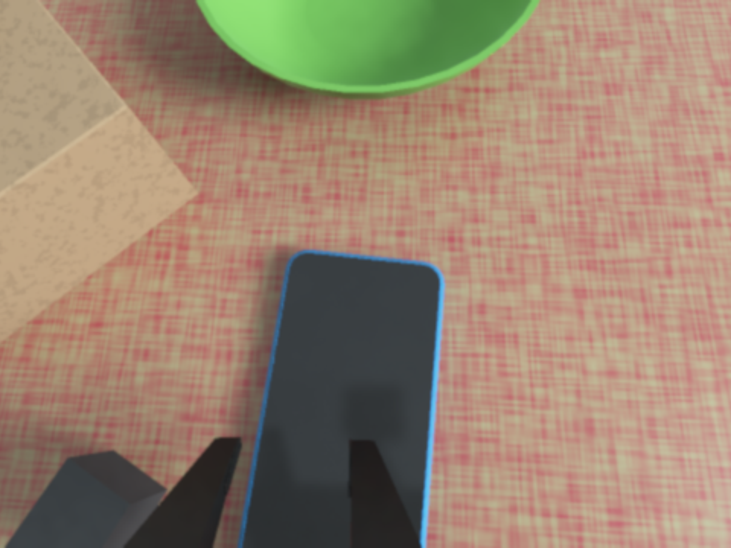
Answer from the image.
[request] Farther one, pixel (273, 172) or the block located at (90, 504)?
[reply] It's pixel (273, 172).
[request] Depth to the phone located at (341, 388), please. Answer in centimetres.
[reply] 18.1 cm from the camera.
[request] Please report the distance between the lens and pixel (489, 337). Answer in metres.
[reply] That's 0.194 m.
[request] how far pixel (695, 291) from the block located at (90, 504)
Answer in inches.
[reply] ~9.7 in
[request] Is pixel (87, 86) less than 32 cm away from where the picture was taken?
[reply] Yes.
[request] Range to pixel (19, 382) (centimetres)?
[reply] Pixel (19, 382) sits about 19.1 cm away.
